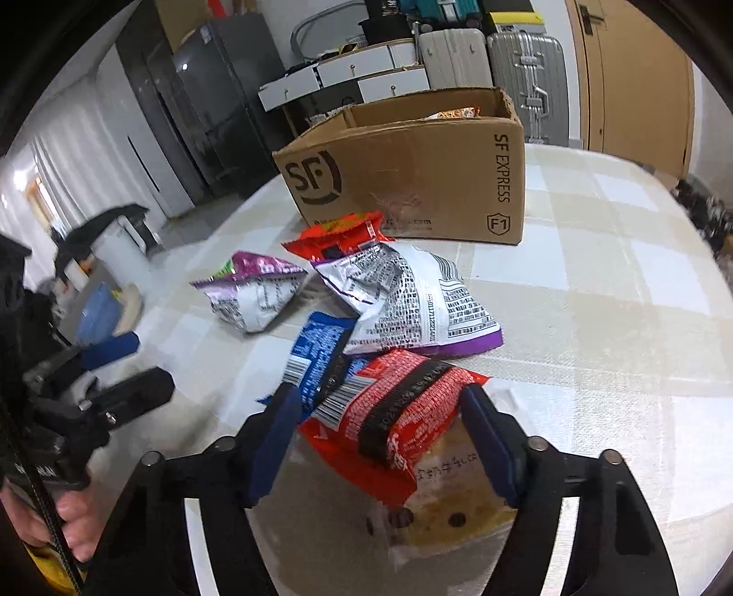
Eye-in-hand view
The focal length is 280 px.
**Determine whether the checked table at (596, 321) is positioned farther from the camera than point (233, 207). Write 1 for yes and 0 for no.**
0

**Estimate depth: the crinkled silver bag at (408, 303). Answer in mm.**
Roughly 149 mm.

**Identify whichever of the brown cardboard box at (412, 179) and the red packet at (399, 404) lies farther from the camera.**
the brown cardboard box

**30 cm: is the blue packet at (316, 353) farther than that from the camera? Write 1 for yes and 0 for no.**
0

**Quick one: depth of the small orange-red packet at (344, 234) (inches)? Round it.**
Estimated at 7 in.

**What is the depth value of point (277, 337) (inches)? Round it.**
9 in.

